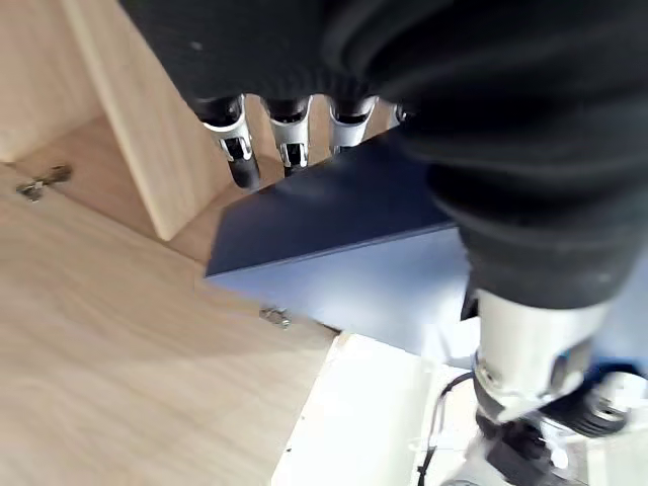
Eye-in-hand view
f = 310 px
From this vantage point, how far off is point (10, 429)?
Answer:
44.3 cm.
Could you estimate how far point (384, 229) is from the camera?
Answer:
10.7 cm.
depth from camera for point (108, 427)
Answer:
46.1 cm.
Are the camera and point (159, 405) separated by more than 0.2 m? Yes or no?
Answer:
Yes.
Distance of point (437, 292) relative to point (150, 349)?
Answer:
53.4 cm.
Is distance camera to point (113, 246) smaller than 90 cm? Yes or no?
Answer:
Yes.
